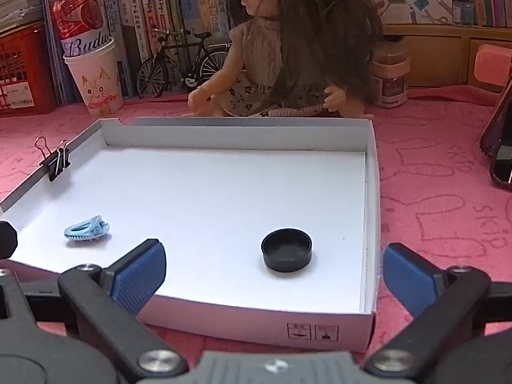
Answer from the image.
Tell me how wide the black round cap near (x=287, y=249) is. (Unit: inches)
1.3 inches.
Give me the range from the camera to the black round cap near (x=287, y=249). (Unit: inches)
10.4 inches.
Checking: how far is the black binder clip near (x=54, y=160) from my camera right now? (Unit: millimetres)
348 millimetres.
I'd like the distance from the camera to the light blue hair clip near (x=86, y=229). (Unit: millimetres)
283 millimetres.
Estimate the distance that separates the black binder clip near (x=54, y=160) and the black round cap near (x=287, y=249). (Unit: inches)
9.7 inches.
